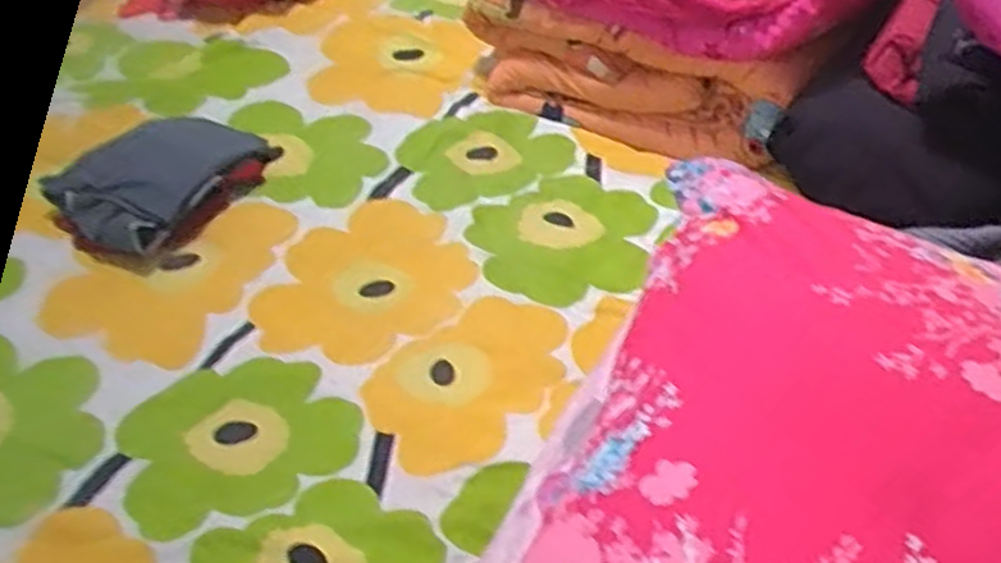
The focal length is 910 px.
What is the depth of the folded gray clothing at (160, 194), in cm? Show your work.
Endpoints: (76, 248), (274, 145)
Actual size ≈ 35.2 cm
Size in the image = √((274 - 76)² + (248 - 145)²) = 223 px
Distance = focal length × actual size / size in the image = 910 × 35.2 / 223 = 143.6 cm
